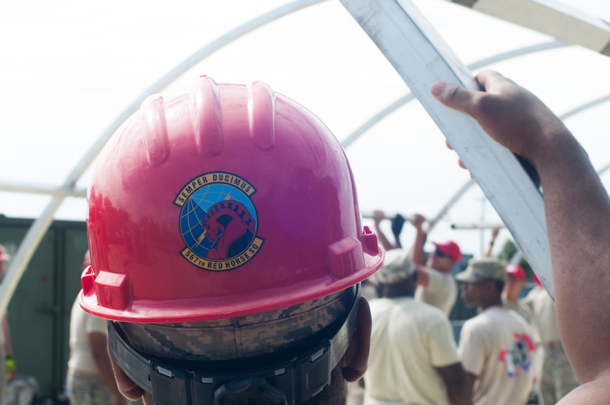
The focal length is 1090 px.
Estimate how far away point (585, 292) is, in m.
0.719
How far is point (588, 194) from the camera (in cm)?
74.0
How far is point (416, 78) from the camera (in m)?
0.844
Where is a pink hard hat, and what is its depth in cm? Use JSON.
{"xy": [221, 210], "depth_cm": 81.6}
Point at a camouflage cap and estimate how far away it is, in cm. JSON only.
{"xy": [240, 331], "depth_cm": 83.2}
